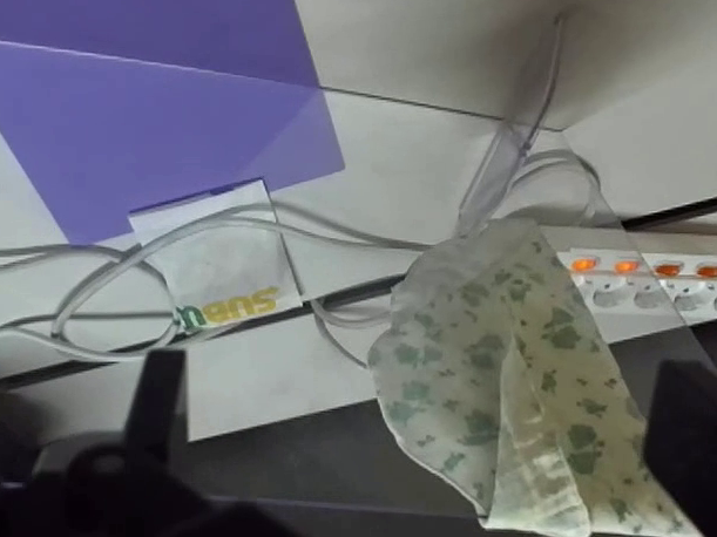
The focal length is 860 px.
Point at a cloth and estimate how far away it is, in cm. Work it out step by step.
Pixel: (562, 368)
Edge pixels: (420, 464), (617, 363)
Size in the image = √((617 - 420)² + (464 - 363)²) = 221 px
Physical size ≈ 11.7 cm
Distance from the camera = focal length × physical size / size in the image = 860 × 11.7 / 221 = 45.5 cm
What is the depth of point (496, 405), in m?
0.454
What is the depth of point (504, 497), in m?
0.388
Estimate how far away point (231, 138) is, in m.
0.717
